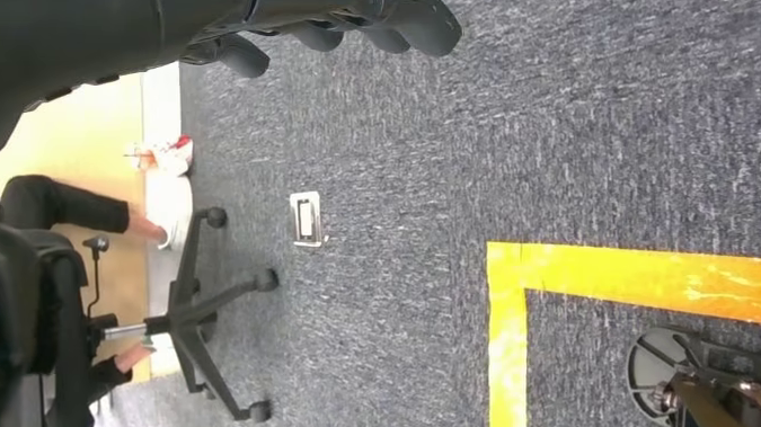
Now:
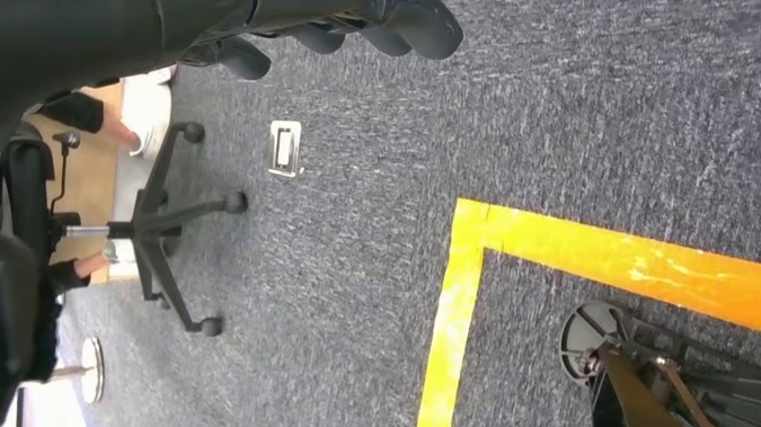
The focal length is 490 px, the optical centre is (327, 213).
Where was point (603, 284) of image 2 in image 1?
[659, 309]
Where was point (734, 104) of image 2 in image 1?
[752, 102]
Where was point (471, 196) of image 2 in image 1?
[501, 238]
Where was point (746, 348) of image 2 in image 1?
out of view
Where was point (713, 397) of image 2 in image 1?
out of view
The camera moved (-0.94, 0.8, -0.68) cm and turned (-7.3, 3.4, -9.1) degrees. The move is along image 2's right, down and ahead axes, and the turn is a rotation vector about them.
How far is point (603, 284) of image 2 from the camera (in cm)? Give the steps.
Match in image 1: (659, 309)
Lens distortion: small
With the camera's turn undone = (659, 309) rotated by (7.3, -3.4, 9.1) degrees = (598, 289)
Disparity in x = 598 - 603 = -5 px, too small to triangulate
Depth by eye ≈ 71.9 cm
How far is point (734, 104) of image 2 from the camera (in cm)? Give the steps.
Match in image 1: (752, 102)
Lens distortion: small
With the camera's turn undone = (752, 102) rotated by (7.3, -3.4, 9.1) degrees = (731, 108)
Disparity in y = 108 - 104 = 4 px, too small to triangulate
Depth by eye ≈ 60.6 cm
